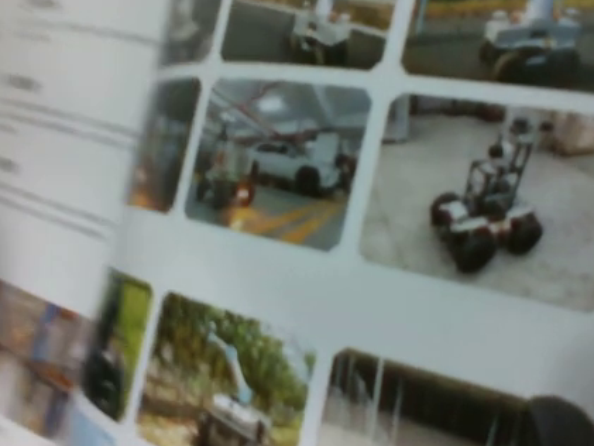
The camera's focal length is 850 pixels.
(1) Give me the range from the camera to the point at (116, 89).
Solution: 263 mm
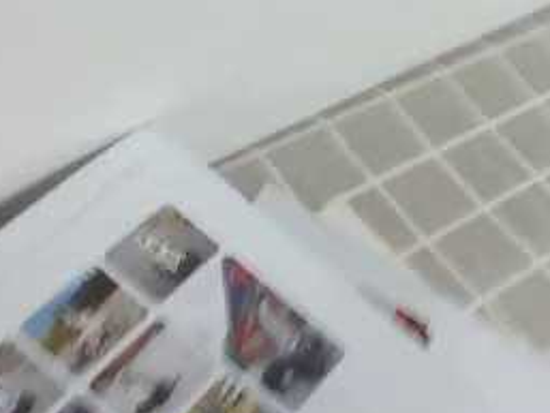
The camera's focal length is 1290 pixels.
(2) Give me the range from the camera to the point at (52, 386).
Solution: 472 mm
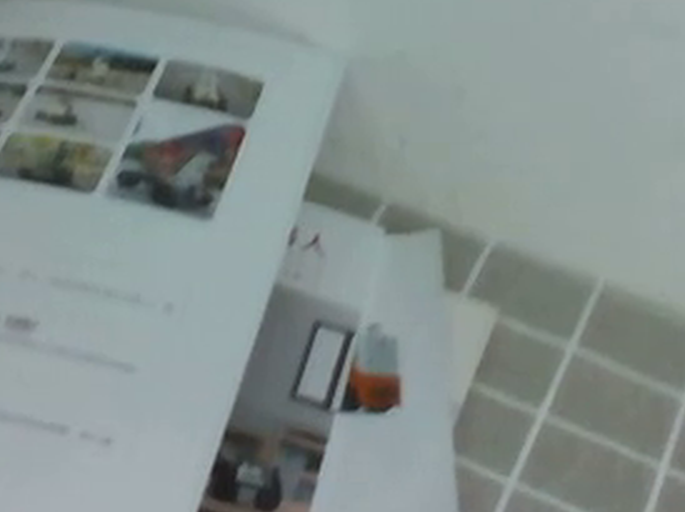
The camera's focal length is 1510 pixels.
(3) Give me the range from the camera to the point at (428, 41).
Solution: 592 mm
